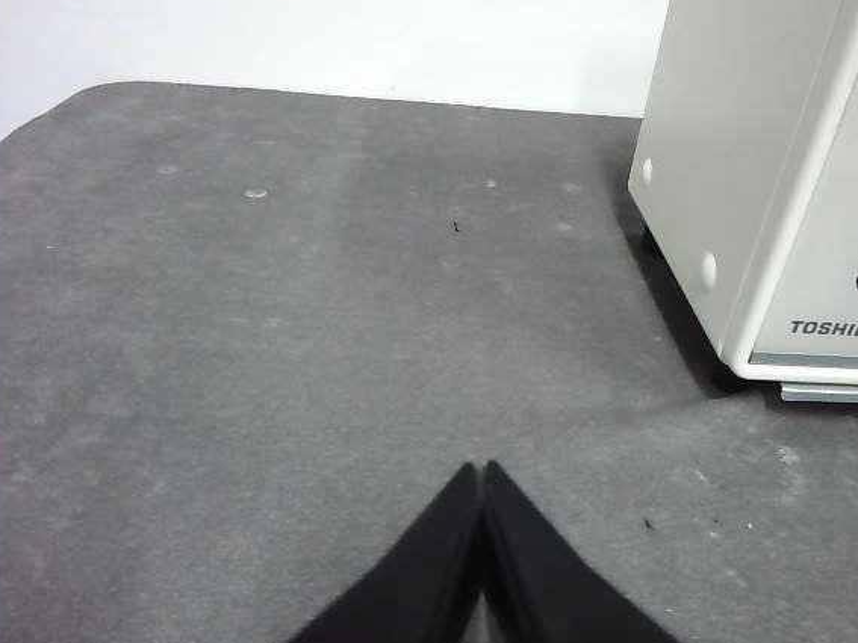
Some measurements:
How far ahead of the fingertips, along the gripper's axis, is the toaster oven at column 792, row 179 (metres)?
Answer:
Still 0.159 m.
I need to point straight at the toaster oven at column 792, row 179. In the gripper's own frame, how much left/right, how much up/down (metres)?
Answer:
The gripper should go 0.117 m right and 0.028 m up.
